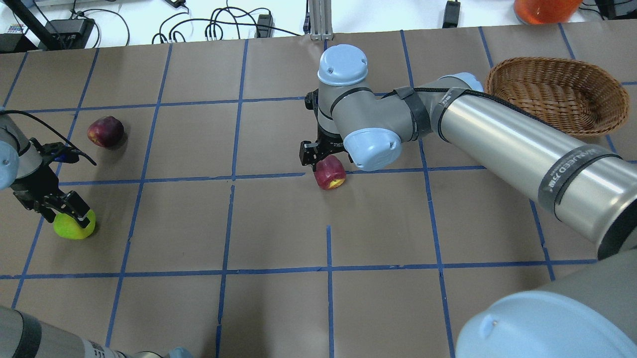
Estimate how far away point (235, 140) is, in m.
0.940
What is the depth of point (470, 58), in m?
1.006
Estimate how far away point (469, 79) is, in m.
0.505
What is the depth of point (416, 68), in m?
1.000
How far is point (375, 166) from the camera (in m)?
0.525
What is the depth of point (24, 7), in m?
1.139
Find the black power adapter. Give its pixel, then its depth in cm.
(451, 15), 115.6 cm
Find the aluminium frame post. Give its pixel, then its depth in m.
(320, 11), 0.974 m
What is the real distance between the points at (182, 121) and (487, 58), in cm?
89.2
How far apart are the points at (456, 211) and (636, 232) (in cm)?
57.7
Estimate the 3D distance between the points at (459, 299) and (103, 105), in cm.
107.7
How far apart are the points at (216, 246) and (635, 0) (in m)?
1.424
